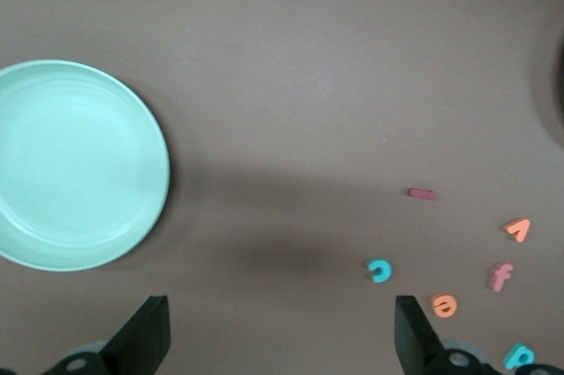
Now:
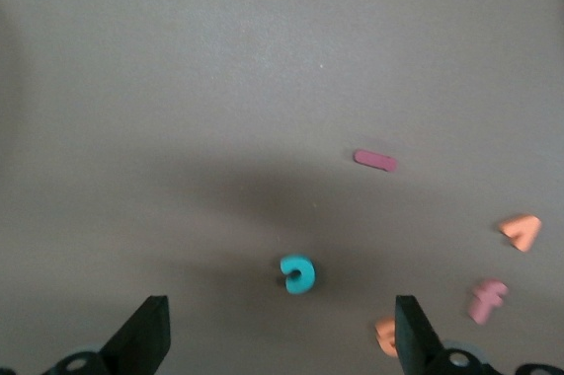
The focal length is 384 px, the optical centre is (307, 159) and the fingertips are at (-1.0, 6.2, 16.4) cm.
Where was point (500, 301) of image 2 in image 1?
[509, 275]
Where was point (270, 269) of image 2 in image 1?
[361, 268]
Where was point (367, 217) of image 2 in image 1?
[420, 230]
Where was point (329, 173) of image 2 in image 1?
[394, 204]
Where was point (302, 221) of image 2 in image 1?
[380, 236]
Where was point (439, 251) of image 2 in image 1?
[466, 247]
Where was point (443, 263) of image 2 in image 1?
[470, 255]
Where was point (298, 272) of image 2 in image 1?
[379, 269]
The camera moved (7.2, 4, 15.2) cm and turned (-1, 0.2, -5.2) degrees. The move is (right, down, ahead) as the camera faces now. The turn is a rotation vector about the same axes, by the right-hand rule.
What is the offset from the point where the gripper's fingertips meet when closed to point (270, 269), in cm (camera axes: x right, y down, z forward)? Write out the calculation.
Same point in image 1: (361, 268)
Lens distortion: small
Without the rotation = (361, 268) rotated by (1, -0.2, 5.2) degrees = (350, 265)
Parallax in x = 350 - 270 = 80 px
Pixels from centre = 350 - 307 = 43 px
Depth = (focal length * move right - pixels from centre * move ahead) / parallax = (384 * 7.2 - 43 * 15.2) / 80 = (2764.8 - 653.6) / 80 = 2111.2 / 80 = 26.4 cm
Right of the camera = (x - centre x) * depth / focal length = (270 - 307) * 26.4 / 384 = -2.5 cm
Down from the camera = (y - centre y) * depth / focal length = (269 - 159) * 26.4 / 384 = 7.6 cm
Offset = (right, down, depth) - fingertips = (-2.5, 7.6, 26.4) - (-1.0, 6.2, 16.4) = (-1.5, 1.4, 10.0) cm
Between the fingers? no
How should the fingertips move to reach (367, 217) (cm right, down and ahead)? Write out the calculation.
Same point in image 1: (420, 230)
Lens distortion: small
Without the rotation = (420, 230) rotated by (1, -0.2, 5.2) degrees = (412, 233)
Parallax in x = 412 - 367 = 45 px
Pixels from centre = 412 - 307 = 105 px
Depth = (focal length * move right - pixels from centre * move ahead) / parallax = (384 * 7.2 - 105 * 15.2) / 45 = (2764.8 - 1596) / 45 = 1168.8 / 45 = 26.0 cm
Right of the camera = (x - centre x) * depth / focal length = (367 - 307) * 26.0 / 384 = 4.1 cm
Down from the camera = (y - centre y) * depth / focal length = (217 - 159) * 26.0 / 384 = 3.9 cm
Offset = (right, down, depth) - fingertips = (4.1, 3.9, 26.0) - (-1.0, 6.2, 16.4) = (5.1, -2.3, 9.6) cm
Between the fingers? no
